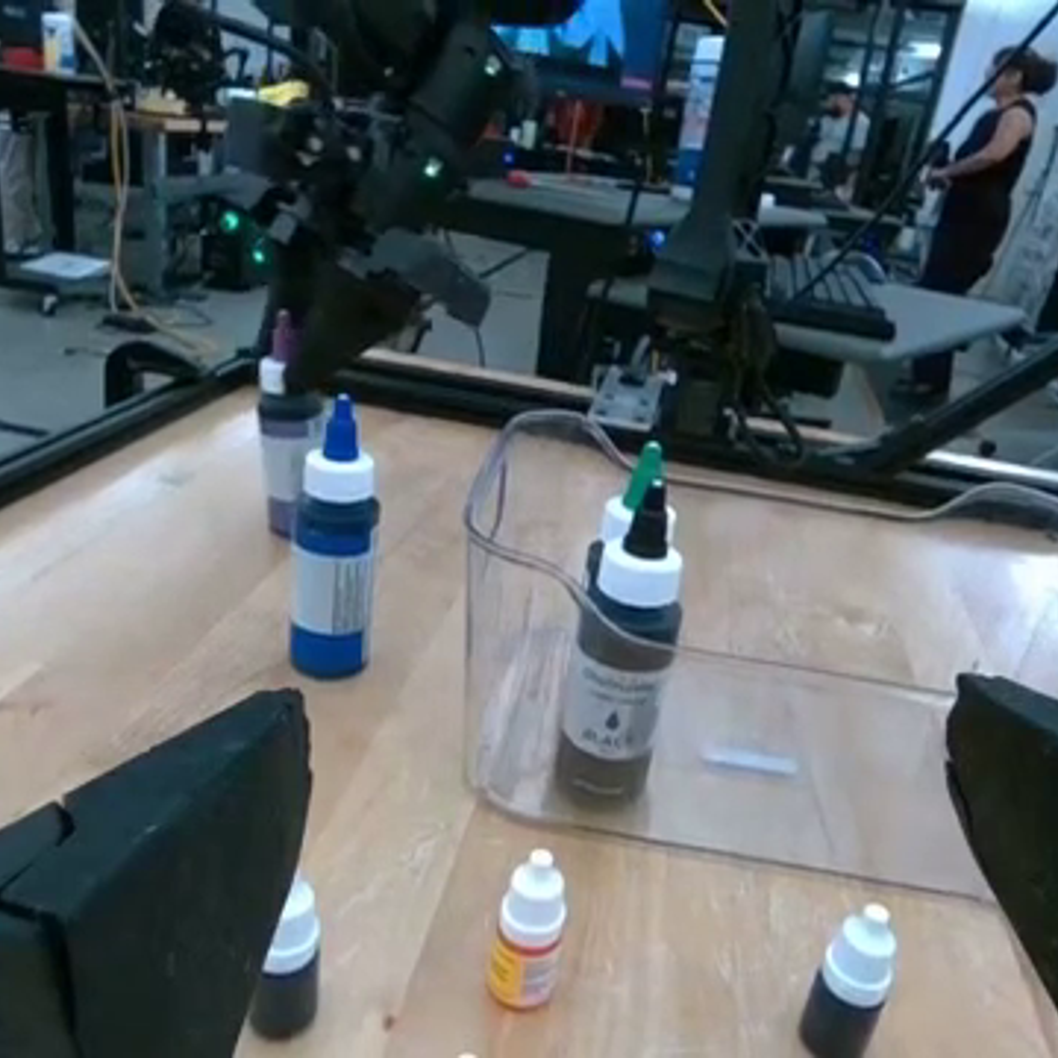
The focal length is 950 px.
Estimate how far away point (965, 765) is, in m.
0.10
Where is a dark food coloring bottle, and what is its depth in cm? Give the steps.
Pixel: (615, 671)
Edge pixels: (591, 797), (659, 484)
Span in pixels = sqrt((659 - 591)^2 + (797 - 484)^2) = 320 px
Actual span ≈ 11.3 cm
Distance from the camera = focal length * actual span / span in pixels = 950 * 11.3 / 320 = 33.5 cm
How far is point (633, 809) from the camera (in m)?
0.35
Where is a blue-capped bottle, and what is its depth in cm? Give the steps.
Pixel: (333, 603)
Edge pixels: (327, 678), (343, 396)
Span in pixels = sqrt((343 - 327)^2 + (678 - 396)^2) = 282 px
Actual span ≈ 11.8 cm
Distance from the camera = focal length * actual span / span in pixels = 950 * 11.8 / 282 = 39.8 cm
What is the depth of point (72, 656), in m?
0.39
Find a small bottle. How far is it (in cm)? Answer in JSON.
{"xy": [856, 971], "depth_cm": 25.4}
